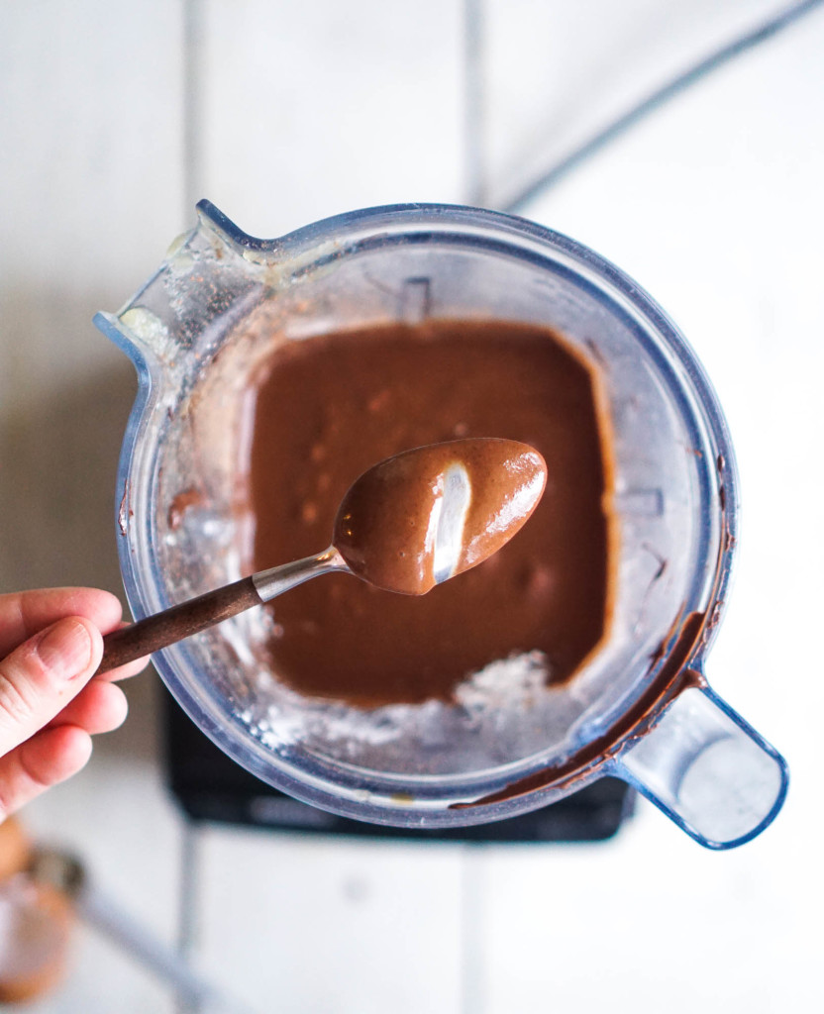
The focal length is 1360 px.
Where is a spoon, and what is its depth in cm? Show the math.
Position in the image: (380, 535)
Endpoints: (100, 662), (545, 464)
Apparent size = sqrt((545 - 100)^2 + (662 - 464)^2) = 487 px
True size ≈ 12.1 cm
Distance = focal length * true size / apparent size = 1360 * 12.1 / 487 = 33.8 cm
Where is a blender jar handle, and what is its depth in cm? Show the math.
Position in the image: (707, 769)
Endpoints: (651, 729), (772, 818)
Apparent size = sqrt((772 - 651)^2 + (818 - 729)^2) = 150 px
True size ≈ 3.7 cm
Distance = focal length * true size / apparent size = 1360 * 3.7 / 150 = 33.5 cm
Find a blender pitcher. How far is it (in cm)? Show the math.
Position in the image: (654, 521)
Endpoints: (166, 257), (760, 831)
Apparent size = sqrt((760 - 166)^2 + (831 - 257)^2) = 826 px
True size ≈ 21.9 cm
Distance = focal length * true size / apparent size = 1360 * 21.9 / 826 = 36.1 cm
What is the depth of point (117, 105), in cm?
40.5
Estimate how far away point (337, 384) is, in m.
0.377
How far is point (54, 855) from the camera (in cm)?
41.6
